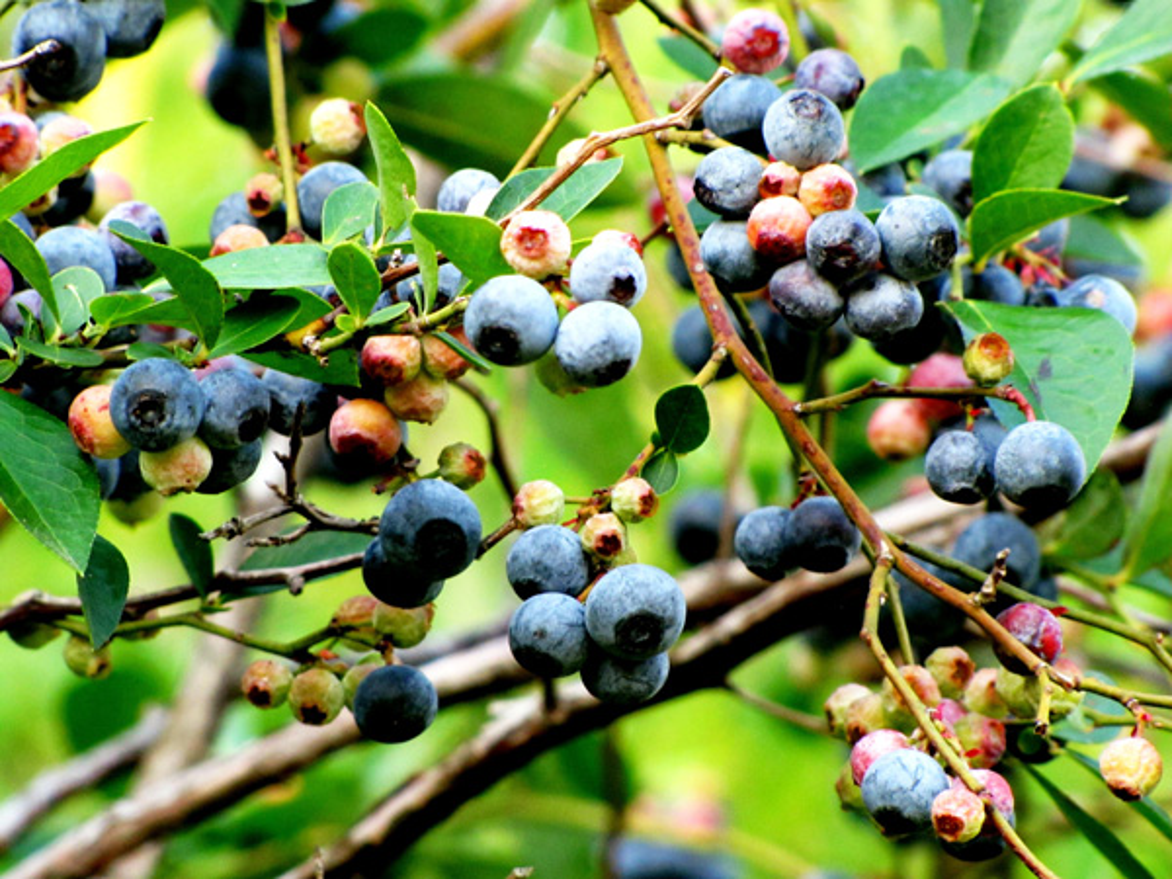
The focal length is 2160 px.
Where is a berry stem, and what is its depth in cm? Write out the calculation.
Location: (561, 114)
Edges: (510, 176), (604, 59)
Size in pixels = √((604 - 510)² + (176 - 59)²) = 150 px
Physical size ≈ 2.2 cm
Depth = focal length × physical size / size in pixels = 2160 × 2.2 / 150 = 31.7 cm
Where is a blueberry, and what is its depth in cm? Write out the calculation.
Location: (430, 530)
Edges: (383, 510), (475, 549)
Size in pixels = √((475 - 383)² + (549 - 510)²) = 100 px
Physical size ≈ 1.3 cm
Depth = focal length × physical size / size in pixels = 2160 × 1.3 / 100 = 28.1 cm
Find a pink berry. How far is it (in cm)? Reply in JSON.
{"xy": [1030, 633], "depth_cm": 28.6}
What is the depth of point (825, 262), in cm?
28.6
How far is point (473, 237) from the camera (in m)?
0.266
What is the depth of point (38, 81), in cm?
32.1
